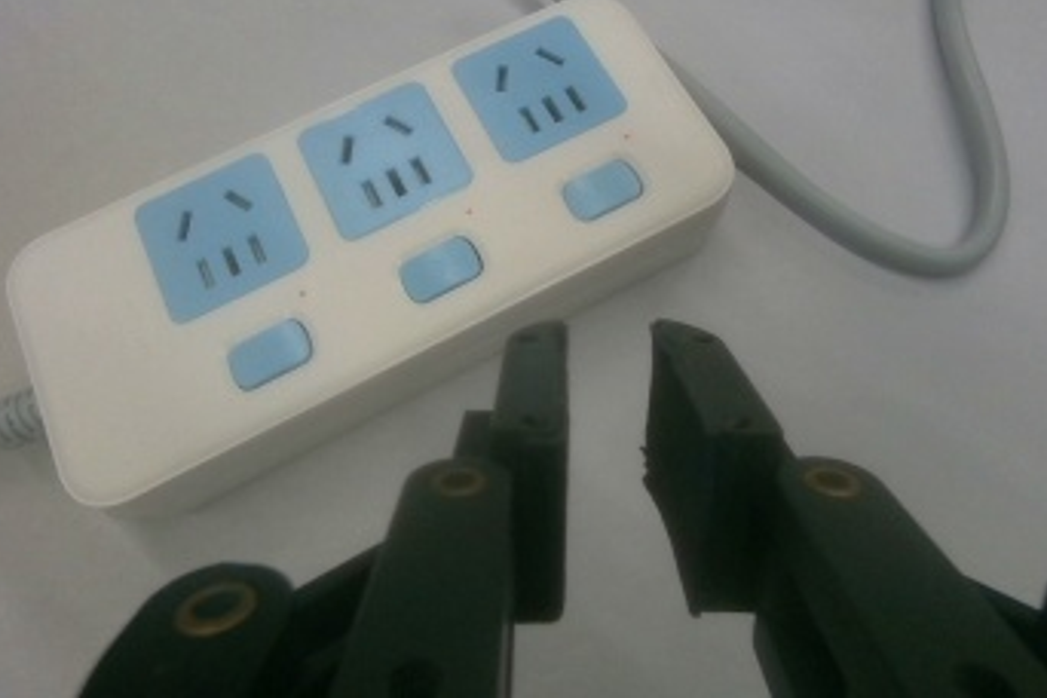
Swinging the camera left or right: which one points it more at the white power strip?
Left
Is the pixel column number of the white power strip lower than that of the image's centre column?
Yes
